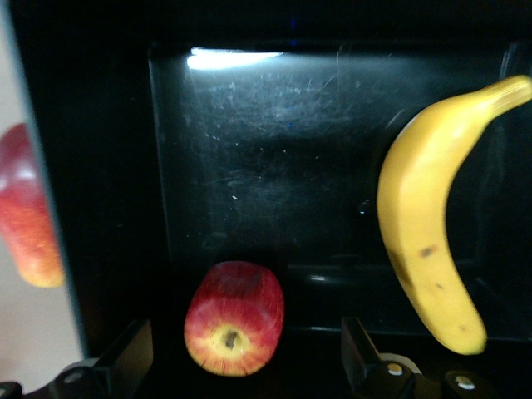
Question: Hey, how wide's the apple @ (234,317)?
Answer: About 0.060 metres.

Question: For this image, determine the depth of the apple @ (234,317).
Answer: It's about 0.195 metres away.

